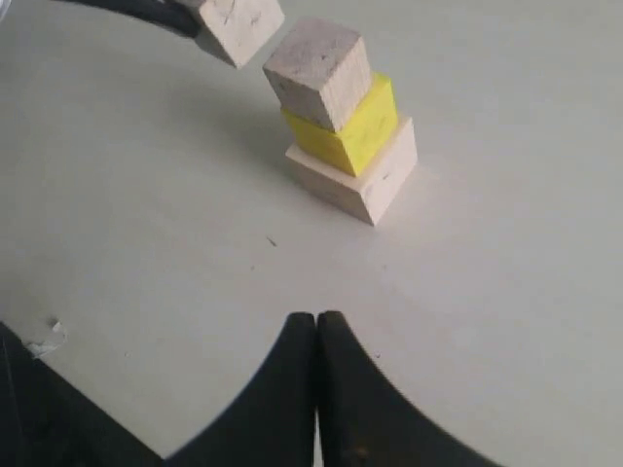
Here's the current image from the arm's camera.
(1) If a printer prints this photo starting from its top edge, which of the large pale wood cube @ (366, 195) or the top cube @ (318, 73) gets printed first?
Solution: the top cube
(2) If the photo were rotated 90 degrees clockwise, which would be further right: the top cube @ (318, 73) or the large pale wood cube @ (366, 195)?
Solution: the top cube
